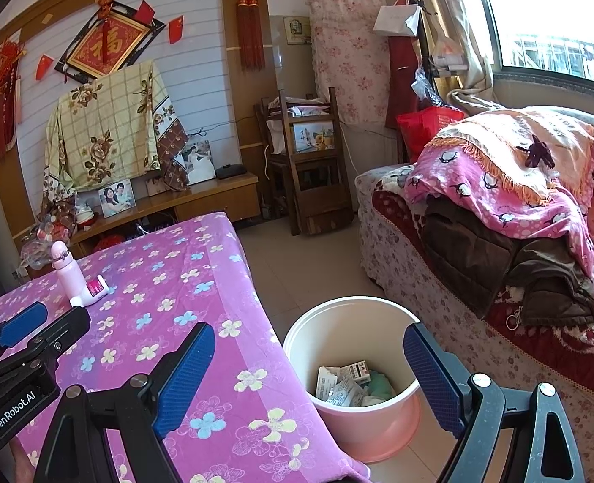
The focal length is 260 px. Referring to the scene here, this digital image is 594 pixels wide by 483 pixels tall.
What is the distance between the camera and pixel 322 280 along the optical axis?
123.1cm

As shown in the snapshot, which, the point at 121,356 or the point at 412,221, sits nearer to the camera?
the point at 121,356

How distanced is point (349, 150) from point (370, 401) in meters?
1.53

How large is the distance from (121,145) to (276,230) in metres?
1.25

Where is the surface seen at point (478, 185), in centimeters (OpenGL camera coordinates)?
(45.0, 14.6, -52.4)

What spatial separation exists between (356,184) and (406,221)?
12.28 inches

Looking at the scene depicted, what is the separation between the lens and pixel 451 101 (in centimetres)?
103.6

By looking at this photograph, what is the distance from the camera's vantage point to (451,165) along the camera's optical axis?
55.4cm

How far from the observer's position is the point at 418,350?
3.56 inches

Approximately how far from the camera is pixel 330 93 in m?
1.43

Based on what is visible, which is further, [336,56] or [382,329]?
[336,56]

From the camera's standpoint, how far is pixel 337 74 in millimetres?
1484

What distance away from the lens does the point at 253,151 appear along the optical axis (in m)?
1.83

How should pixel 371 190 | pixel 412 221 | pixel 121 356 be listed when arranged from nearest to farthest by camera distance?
pixel 121 356 < pixel 412 221 < pixel 371 190

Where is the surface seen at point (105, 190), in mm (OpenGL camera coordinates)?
(-1291, 364, -1392)

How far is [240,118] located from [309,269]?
1.21 meters

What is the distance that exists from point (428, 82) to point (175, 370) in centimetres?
148.2

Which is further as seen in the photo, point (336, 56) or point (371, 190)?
point (336, 56)

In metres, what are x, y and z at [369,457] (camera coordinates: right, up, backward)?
(0.177, -0.538, -0.470)

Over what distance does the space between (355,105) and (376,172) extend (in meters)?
0.89

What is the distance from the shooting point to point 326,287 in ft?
3.85

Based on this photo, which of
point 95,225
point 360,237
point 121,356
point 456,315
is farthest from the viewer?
point 95,225

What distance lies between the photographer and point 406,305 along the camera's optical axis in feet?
2.91
